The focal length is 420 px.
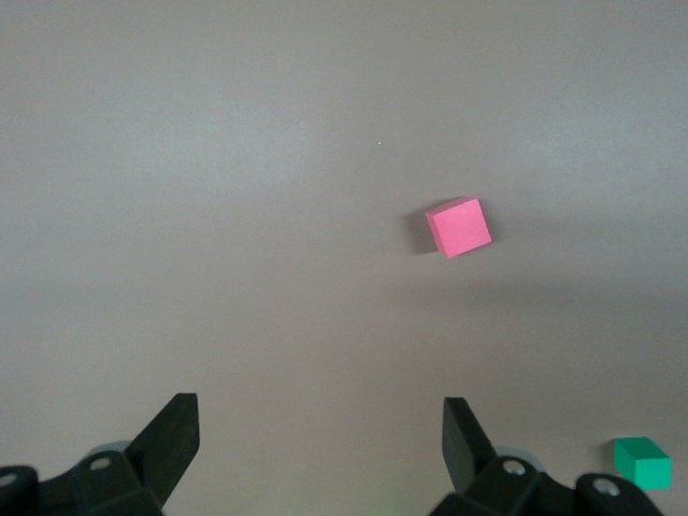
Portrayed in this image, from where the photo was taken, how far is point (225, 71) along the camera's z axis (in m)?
0.55

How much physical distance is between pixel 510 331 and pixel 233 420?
44.4cm

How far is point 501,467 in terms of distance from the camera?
0.11 metres

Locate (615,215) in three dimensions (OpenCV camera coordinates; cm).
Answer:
(37.1, -6.5, 57.1)

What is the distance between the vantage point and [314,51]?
1.779 feet

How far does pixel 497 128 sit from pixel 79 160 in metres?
0.58

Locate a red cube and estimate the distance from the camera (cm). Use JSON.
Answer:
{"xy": [459, 226], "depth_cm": 52.4}

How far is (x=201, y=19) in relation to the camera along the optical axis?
1.766 feet

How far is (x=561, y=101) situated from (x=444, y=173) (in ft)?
0.58

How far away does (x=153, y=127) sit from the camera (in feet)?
1.86

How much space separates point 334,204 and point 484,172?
0.21 m

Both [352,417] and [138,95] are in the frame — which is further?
[352,417]

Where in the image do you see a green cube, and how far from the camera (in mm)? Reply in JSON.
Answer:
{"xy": [642, 463], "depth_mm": 591}

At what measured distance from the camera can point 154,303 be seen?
0.62m

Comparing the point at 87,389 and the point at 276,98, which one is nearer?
the point at 276,98

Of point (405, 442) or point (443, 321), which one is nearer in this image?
point (443, 321)

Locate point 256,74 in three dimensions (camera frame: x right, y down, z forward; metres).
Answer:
(-0.121, -0.249, 0.550)

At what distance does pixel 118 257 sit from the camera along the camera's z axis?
605mm

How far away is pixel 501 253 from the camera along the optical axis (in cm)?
58.7
